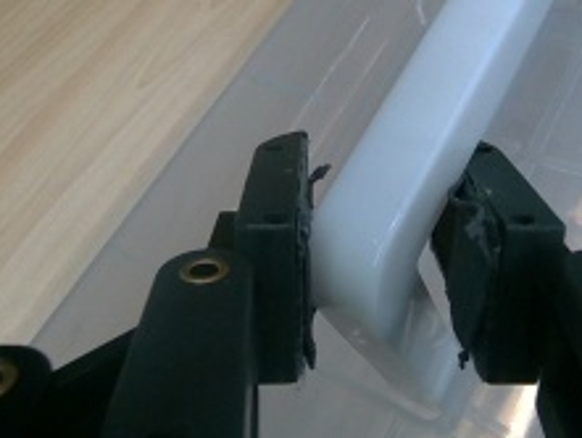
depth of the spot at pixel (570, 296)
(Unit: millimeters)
I'd estimate 70 mm.
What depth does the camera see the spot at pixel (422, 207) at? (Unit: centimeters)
Somewhere near 9.4 cm.
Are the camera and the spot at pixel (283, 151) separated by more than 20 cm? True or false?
False.
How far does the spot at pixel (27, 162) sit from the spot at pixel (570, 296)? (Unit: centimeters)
It's about 34.1 cm.
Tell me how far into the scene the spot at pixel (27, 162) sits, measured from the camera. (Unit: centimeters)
Looks like 34.9 cm.
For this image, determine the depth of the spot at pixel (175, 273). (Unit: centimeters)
7.7 cm, roughly.
